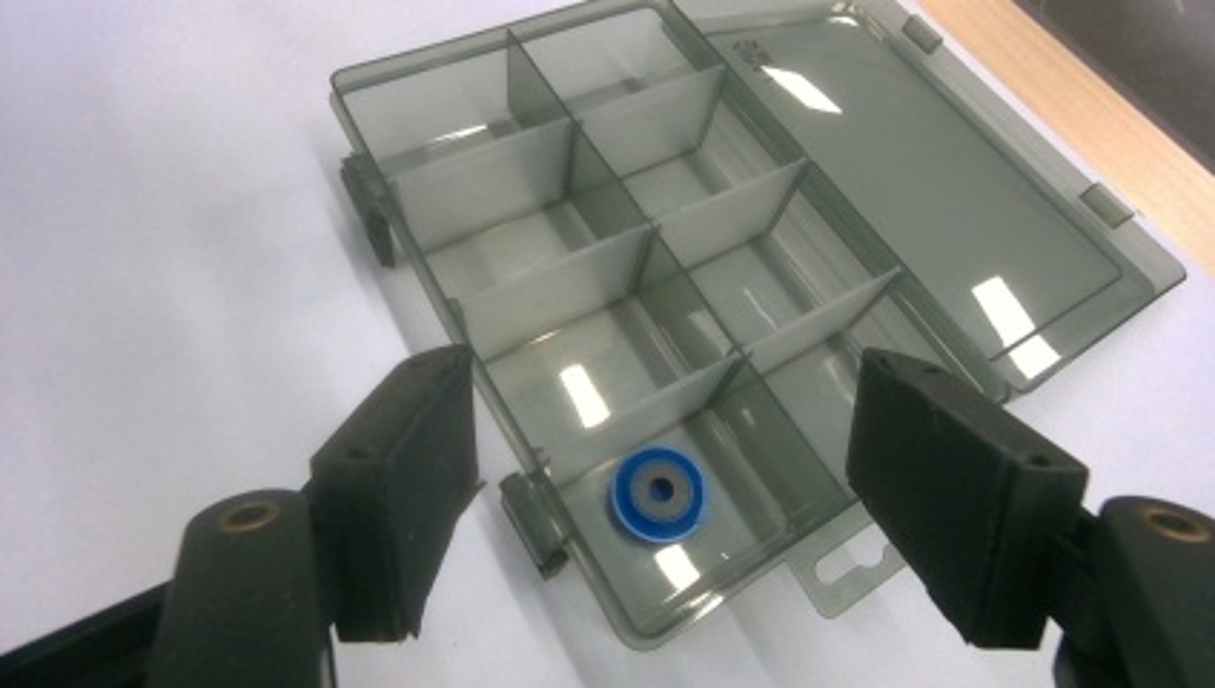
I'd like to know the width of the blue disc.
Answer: roughly 27 millimeters
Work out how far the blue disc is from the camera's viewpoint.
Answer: I'd say 186 millimeters.
